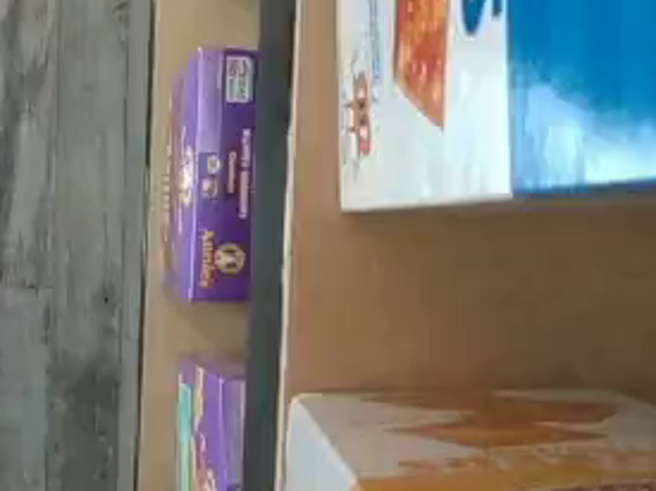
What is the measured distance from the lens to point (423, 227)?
1.101 ft

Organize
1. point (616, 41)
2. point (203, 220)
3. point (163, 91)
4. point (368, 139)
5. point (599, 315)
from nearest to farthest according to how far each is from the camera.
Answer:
1. point (616, 41)
2. point (368, 139)
3. point (599, 315)
4. point (203, 220)
5. point (163, 91)

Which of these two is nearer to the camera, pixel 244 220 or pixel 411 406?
pixel 411 406

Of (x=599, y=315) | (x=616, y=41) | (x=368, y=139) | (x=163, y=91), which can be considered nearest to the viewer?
(x=616, y=41)

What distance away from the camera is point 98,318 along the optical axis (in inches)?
41.10

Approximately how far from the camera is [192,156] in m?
0.796

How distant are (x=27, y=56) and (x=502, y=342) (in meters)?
0.758

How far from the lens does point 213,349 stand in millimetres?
987

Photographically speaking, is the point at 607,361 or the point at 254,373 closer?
the point at 607,361

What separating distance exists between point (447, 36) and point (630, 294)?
134 mm

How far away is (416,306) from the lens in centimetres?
33.6

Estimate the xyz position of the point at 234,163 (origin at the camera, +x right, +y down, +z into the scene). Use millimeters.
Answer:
(-50, -45, 783)

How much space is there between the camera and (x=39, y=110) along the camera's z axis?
3.403 feet

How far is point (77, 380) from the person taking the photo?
1.041 meters

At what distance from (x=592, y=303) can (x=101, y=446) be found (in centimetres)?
74.7

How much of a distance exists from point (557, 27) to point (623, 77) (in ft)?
0.082

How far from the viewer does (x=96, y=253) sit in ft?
3.425

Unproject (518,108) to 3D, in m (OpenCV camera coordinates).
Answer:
(0.026, -0.019, 0.197)

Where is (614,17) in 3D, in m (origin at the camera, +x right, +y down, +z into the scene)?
(0.033, -0.026, 0.163)

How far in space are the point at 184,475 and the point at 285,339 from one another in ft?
2.009

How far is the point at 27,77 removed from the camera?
40.80 inches

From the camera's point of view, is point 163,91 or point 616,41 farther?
point 163,91

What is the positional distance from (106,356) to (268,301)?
0.692m
